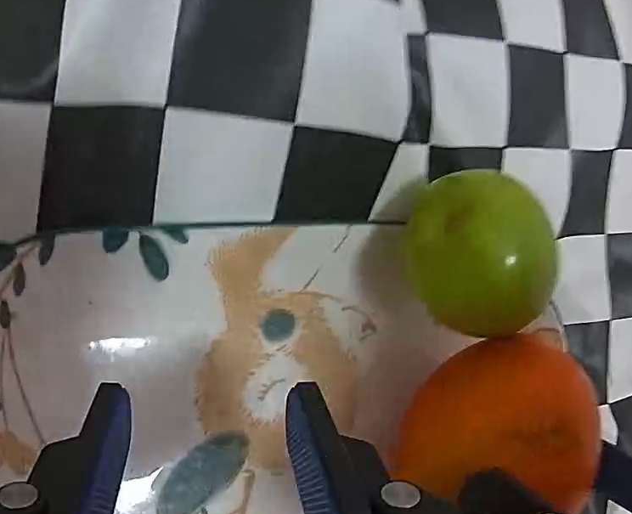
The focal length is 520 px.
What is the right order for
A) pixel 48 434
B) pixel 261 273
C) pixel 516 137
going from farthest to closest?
pixel 516 137 → pixel 261 273 → pixel 48 434

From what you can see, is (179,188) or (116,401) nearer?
(116,401)

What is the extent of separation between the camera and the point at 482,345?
17.0 cm

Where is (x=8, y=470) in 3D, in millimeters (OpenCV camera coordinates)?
(-92, 67, 129)

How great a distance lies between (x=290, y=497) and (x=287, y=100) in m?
0.14

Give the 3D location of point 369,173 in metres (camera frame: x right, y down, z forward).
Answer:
(0.019, -0.029, 0.179)

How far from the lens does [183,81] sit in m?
0.15

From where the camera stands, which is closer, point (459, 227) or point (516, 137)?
point (459, 227)

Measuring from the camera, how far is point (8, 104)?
12.0 centimetres

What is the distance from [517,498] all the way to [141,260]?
0.425 ft

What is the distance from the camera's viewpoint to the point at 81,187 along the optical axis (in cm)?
14.0

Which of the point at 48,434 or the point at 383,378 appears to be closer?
the point at 48,434

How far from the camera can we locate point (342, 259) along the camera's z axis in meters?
0.19

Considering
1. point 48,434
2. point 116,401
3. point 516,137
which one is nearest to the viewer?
point 116,401

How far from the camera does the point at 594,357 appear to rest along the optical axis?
247 mm

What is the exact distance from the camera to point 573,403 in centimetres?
15.2

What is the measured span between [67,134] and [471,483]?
15.4 cm

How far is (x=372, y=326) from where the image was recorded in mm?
193

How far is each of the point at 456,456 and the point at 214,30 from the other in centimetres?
15.0

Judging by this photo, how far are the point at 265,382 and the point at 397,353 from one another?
5.2 centimetres

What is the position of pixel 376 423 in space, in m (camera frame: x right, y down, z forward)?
(0.025, 0.062, 0.189)

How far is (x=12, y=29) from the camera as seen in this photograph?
0.12 m

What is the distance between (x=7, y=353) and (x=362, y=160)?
13.1cm
